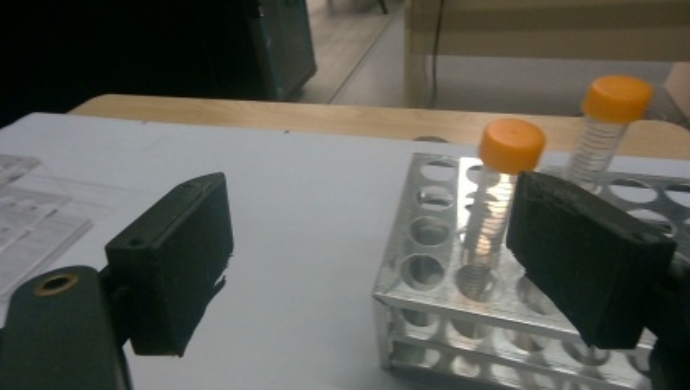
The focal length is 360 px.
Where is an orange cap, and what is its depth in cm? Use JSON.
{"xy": [619, 93], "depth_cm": 13.8}
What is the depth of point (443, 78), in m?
1.989
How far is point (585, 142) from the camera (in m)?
0.157
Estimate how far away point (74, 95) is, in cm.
111.9
